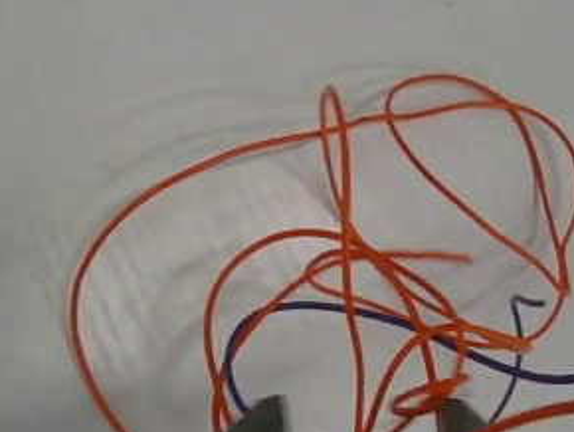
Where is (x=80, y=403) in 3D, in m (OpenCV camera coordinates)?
(-0.054, 0.049, 0.203)

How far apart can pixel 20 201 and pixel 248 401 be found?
0.08m

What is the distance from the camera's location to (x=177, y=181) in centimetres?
22.2

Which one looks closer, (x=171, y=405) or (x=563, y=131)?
(x=171, y=405)

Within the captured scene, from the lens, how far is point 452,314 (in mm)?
245

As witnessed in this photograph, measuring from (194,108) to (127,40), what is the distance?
0.02 m

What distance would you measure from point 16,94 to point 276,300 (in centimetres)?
8.6

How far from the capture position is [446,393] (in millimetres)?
238

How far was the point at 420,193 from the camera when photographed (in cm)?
24.7

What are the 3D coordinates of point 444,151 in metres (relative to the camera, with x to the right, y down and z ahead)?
(0.051, -0.021, 0.253)

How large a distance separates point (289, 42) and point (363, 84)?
0.084 ft

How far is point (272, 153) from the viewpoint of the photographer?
0.23 m

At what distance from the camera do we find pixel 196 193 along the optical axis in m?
0.22

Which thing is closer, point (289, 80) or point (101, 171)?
point (101, 171)

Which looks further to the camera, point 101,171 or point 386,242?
point 386,242

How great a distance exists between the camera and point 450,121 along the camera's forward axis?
0.26 m

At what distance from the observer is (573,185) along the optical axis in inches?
10.63

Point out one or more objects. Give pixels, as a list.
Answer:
- orange cables (355,260)
